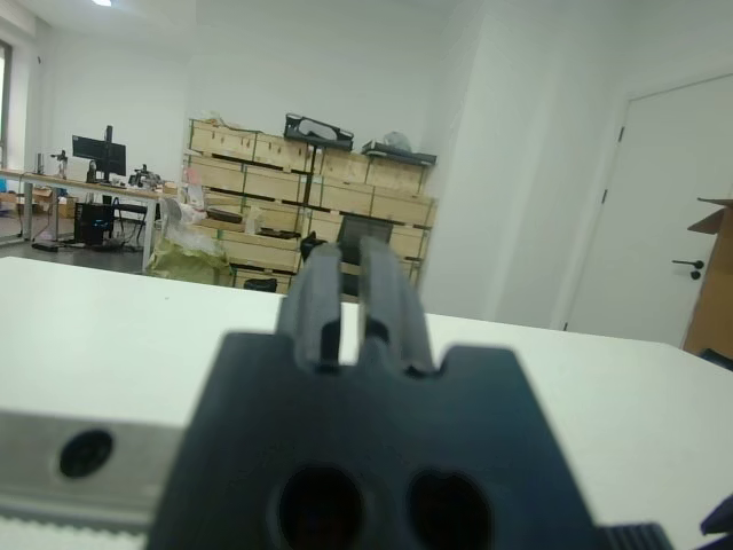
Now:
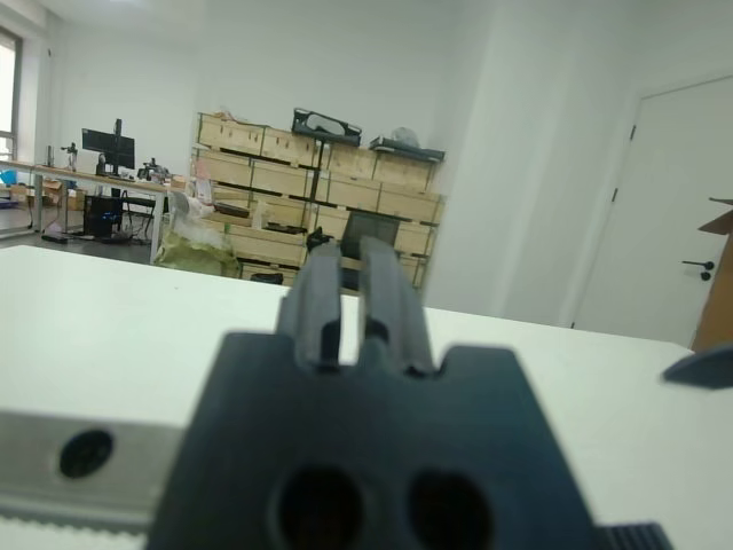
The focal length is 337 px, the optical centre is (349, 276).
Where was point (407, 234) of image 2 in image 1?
[400, 237]
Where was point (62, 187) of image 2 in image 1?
[52, 194]
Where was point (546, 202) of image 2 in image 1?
[538, 204]
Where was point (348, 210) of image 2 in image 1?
[341, 214]
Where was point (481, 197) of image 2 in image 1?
[473, 200]
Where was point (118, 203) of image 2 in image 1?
[109, 210]
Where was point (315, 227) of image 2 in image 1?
[309, 232]
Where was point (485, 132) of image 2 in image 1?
[475, 135]
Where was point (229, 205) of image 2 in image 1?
[222, 211]
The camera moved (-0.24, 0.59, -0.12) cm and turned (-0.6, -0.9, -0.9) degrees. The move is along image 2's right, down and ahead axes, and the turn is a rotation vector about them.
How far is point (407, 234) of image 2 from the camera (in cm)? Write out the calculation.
Match in image 1: (400, 237)
Lens distortion: small
With the camera's turn undone = (400, 237) rotated by (0.6, 0.9, 0.9) degrees = (406, 234)
Disparity in x = 406 - 407 = -1 px, too small to triangulate
Depth ≈ 270.6 cm
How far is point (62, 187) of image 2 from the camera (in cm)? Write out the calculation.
Match in image 1: (52, 194)
Lens distortion: small
With the camera's turn undone = (52, 194) rotated by (0.6, 0.9, 0.9) degrees = (62, 187)
Disparity in x = 62 - 62 = 0 px, too small to triangulate
Depth ≈ 350.7 cm
